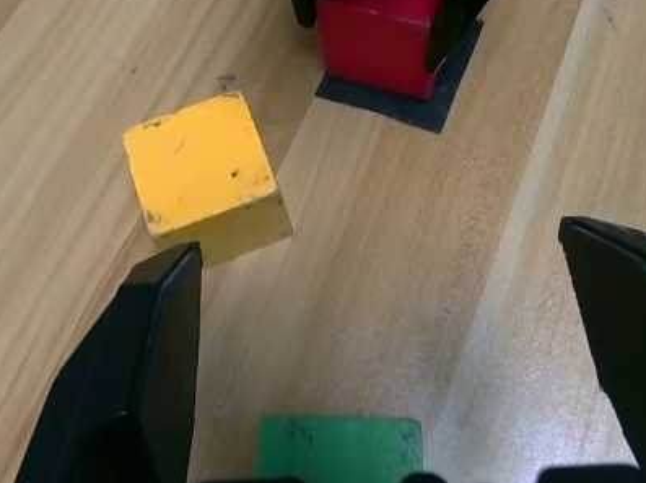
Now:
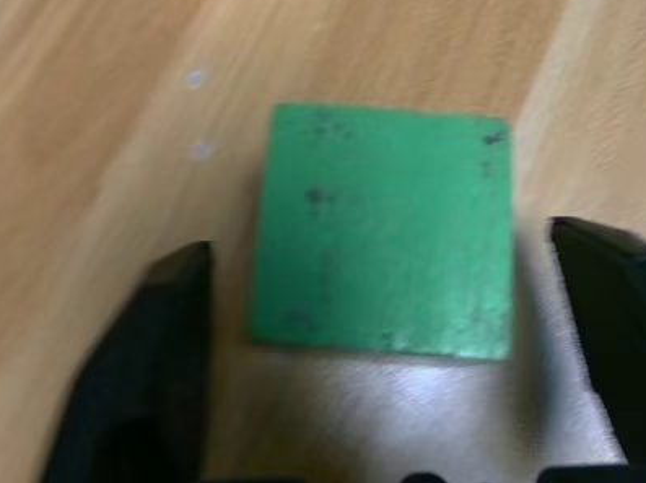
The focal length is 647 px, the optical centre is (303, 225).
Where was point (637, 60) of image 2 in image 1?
[547, 312]
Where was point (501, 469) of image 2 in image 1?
out of view
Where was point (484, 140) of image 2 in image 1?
[402, 434]
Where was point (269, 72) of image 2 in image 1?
[268, 341]
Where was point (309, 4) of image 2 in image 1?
[296, 284]
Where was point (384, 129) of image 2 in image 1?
[334, 429]
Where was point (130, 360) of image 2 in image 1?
on the gripper
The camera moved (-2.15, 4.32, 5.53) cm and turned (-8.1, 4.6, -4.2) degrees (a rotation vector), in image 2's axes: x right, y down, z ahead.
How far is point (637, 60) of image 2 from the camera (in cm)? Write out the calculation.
In image 1: (547, 312)
Lens distortion: small
With the camera's turn undone = (547, 312) rotated by (8.1, -4.6, 4.2) degrees = (484, 234)
Shift in y = 234 - 60 = 174 px
Pixels from centre = 234 - 225 = 9 px
Depth = (focal length × move down - pixels from centre × move ahead) / shift = (647 × 4.32 - 9 × 5.53) / 174 = (2795.04 - 49.77) / 174 = 2745.27 / 174 = 15.8 cm
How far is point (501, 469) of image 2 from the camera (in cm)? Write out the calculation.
In image 1: out of view, so can't triangulate
Depth by eye ≈ 13.2 cm
